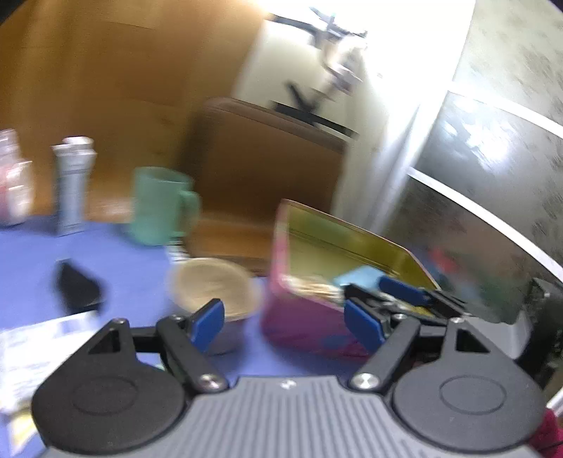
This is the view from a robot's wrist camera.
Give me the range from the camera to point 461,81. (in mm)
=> Somewhere near 471 millimeters.
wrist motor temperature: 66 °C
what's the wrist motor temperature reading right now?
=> 66 °C
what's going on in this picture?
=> a dark gripper is in front of a blurry tabletop holding a mug, an open box and several other items.
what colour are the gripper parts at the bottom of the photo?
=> black or dark grey
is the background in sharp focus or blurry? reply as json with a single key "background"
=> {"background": "blurry"}
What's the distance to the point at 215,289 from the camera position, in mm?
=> About 220 millimeters from the camera.
